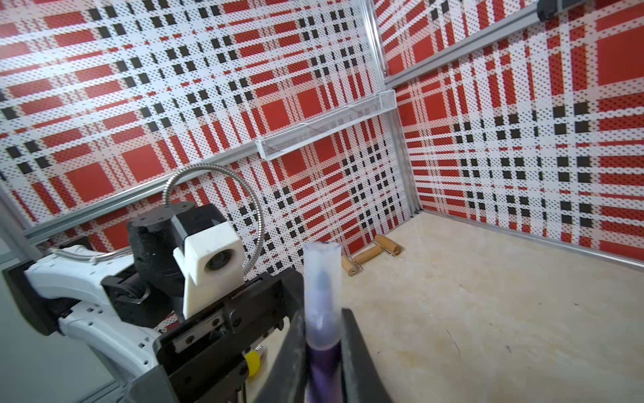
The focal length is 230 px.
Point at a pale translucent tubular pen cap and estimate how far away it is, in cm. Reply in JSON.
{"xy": [323, 254], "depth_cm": 7.8}
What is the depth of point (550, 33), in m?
0.41
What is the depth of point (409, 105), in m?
0.75
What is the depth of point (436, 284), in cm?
52.6
